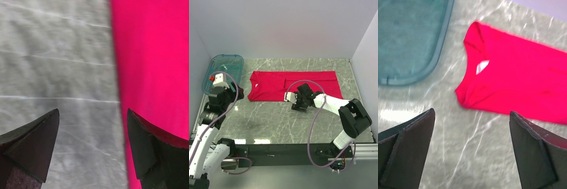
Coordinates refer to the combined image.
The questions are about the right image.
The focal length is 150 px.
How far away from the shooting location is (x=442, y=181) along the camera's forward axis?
0.325 m

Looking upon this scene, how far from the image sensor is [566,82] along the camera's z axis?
1.630 feet

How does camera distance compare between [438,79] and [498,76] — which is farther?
[498,76]

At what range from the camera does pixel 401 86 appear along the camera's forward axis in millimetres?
356

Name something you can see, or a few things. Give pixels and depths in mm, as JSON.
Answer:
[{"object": "white neck label", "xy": [481, 67], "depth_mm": 421}]

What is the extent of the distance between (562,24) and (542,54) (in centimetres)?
20.0

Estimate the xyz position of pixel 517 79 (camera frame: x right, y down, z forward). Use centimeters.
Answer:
(12.9, -4.2, 43.7)

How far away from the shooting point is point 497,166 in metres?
0.365

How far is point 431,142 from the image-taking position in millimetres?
340

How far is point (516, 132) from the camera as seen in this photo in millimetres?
122

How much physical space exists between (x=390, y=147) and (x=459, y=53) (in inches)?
14.68

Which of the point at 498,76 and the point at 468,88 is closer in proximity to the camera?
the point at 468,88

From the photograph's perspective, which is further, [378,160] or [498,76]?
[498,76]

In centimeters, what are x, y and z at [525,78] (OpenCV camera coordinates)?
(15.7, -4.7, 44.7)

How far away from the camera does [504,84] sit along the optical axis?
1.384ft

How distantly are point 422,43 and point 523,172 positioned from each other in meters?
0.386

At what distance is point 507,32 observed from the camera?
1.580 ft

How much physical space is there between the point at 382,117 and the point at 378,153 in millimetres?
300
